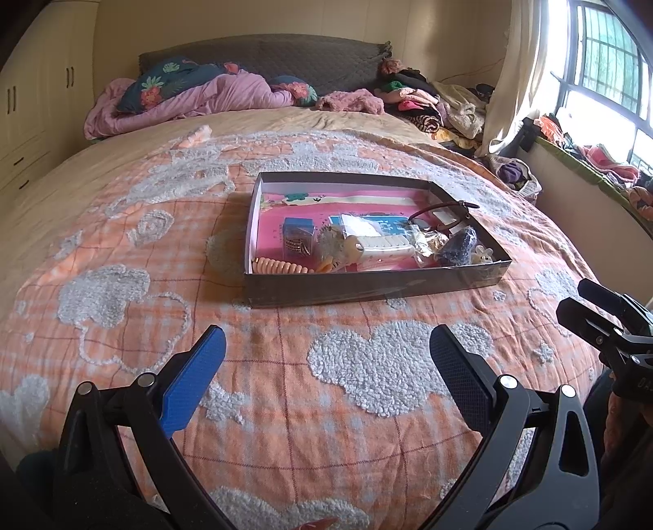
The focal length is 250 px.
Input: At what distance from the camera does the point at [306, 188] appear?
Output: Approximately 385 mm
Input: Depth of the point at [431, 366] from the viewer?
Output: Approximately 191 mm
Input: Tell me how far into the scene the point at [427, 275] sits, measured from the camera.
Output: Approximately 226 mm
Input: The point at [306, 188] to the point at [431, 366], how far?
Output: Approximately 307 mm
